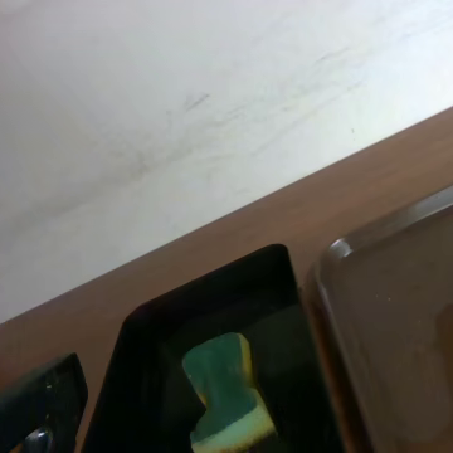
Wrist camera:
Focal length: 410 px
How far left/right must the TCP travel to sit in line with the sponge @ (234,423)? 3.5 centimeters left.
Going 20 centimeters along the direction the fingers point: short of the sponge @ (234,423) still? no
